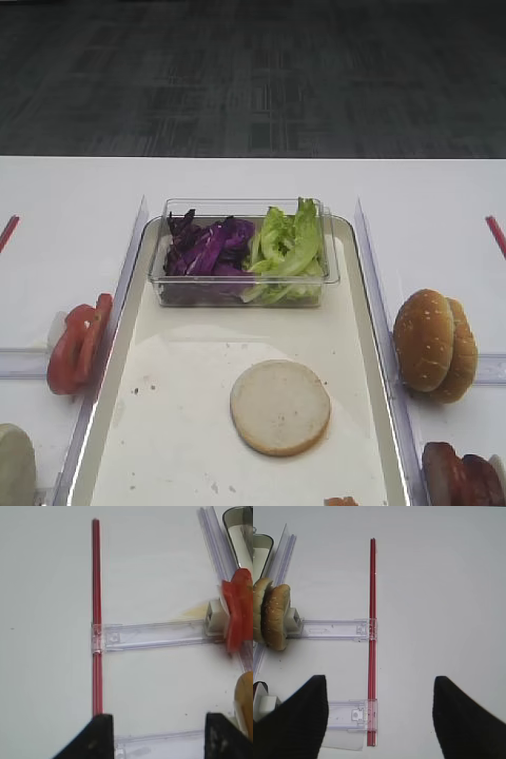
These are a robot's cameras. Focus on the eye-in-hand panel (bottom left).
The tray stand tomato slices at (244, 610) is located 11 inches from the end effector's fingertips.
